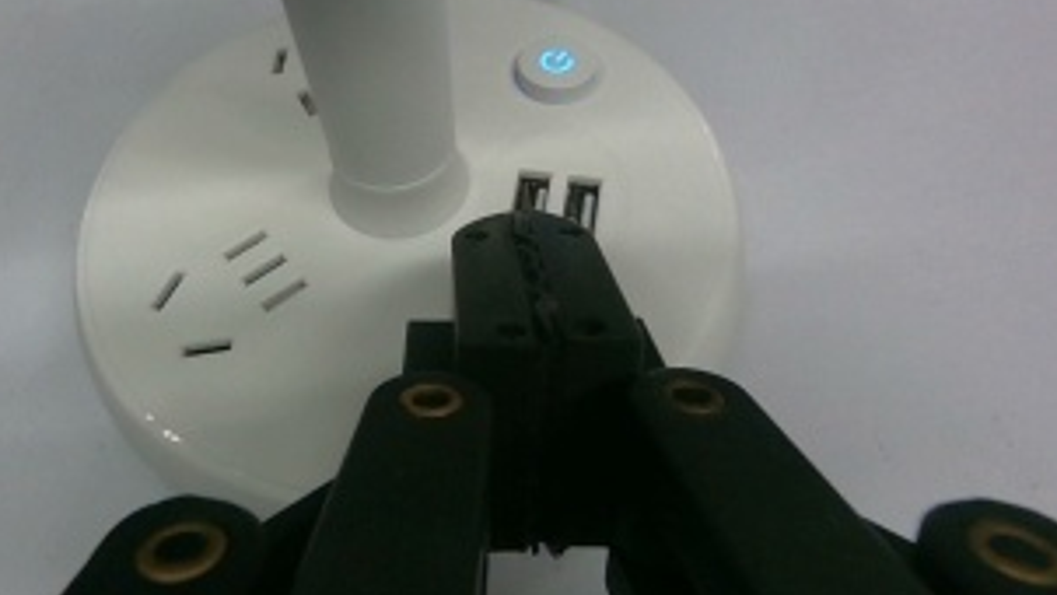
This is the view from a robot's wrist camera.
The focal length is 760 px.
Q1. Work out how far the power button near (554,68) is from the camera's viewpoint.
A1. The camera's distance to the power button near (554,68) comes out to 0.146m.

Q2. I'd like to know the width of the power button near (554,68).
A2. Measured across, the power button near (554,68) comes to 0.015m.

